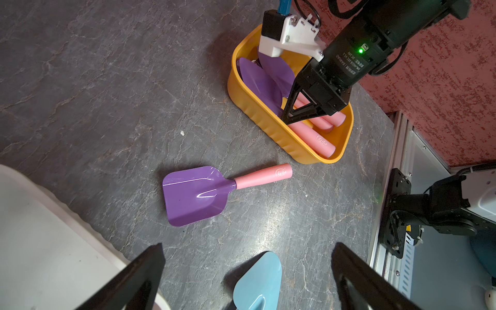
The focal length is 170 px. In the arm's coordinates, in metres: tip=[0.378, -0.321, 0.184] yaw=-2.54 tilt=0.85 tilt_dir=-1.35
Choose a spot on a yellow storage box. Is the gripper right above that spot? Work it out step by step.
Yellow storage box: pixel (268, 120)
Going straight down, the gripper lands at: (199, 227)
Offset right in the picture: about 0.092 m
Offset up in the picture: about 0.152 m
Picture right, in the arm's axes = (cos(yaw), sin(yaw)) = (cos(-2.54), sin(-2.54)) = (-0.824, -0.566)
Picture up, in the arm's axes = (-sin(yaw), cos(yaw)) = (0.566, -0.824)
Move = offset right * picture right + offset up * picture up = 0.092 * (-0.824, -0.566) + 0.152 * (0.566, -0.824) = (0.010, -0.177) m
Goal = tip + move = (0.378, -0.321) + (0.010, -0.177) = (0.388, -0.498) m
Length of the move = sqrt(0.010^2 + (-0.177)^2) = 0.177 m
Lined up (within 0.02 m)? 0.177 >= 0.02, so no
